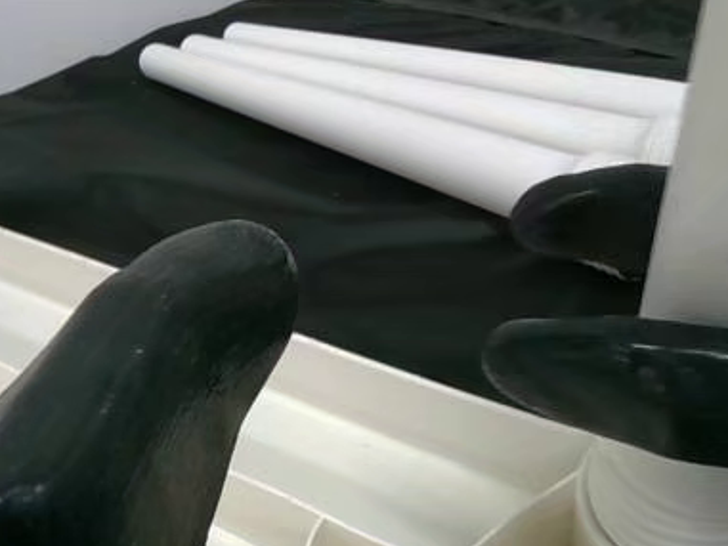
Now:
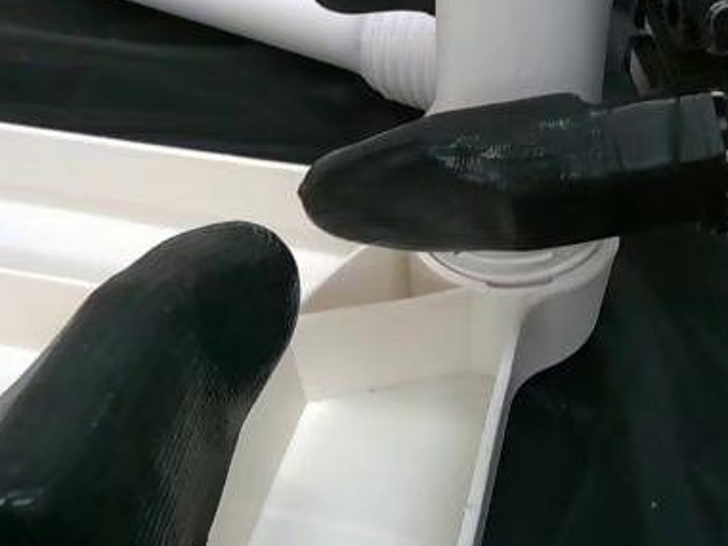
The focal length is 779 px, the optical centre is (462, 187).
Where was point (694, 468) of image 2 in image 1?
out of view
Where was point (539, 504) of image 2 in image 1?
out of view
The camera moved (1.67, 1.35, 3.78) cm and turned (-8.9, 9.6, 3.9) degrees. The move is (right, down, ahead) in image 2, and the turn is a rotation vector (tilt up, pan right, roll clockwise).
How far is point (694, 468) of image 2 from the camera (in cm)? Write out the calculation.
In image 1: out of view, so can't triangulate
Estimated depth: about 18.2 cm
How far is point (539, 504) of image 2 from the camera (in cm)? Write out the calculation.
In image 1: out of view, so can't triangulate
Estimated depth: about 17.8 cm
